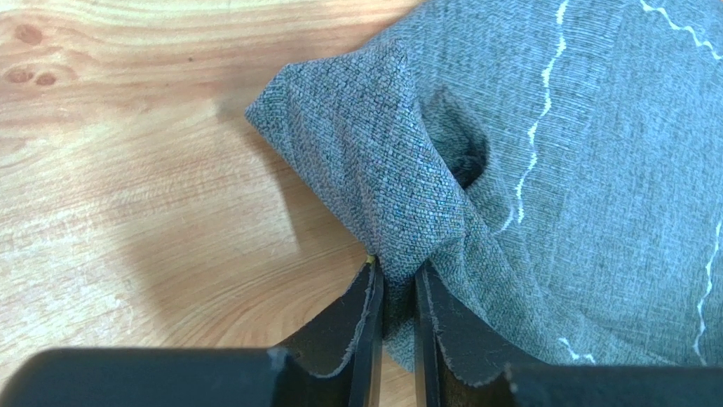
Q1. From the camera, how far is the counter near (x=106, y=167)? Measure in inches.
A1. 5.2 inches

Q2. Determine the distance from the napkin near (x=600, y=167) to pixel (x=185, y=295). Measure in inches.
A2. 7.3 inches

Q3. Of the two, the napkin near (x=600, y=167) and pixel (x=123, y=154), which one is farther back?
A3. the napkin near (x=600, y=167)

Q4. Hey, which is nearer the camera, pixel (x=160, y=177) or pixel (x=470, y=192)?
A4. pixel (x=160, y=177)

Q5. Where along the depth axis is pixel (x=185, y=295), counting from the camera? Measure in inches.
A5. 5.5 inches

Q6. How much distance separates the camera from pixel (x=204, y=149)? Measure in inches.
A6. 5.6 inches

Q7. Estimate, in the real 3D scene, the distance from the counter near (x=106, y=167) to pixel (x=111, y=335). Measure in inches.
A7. 1.9 inches

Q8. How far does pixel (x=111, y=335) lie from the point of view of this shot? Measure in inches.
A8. 5.2 inches

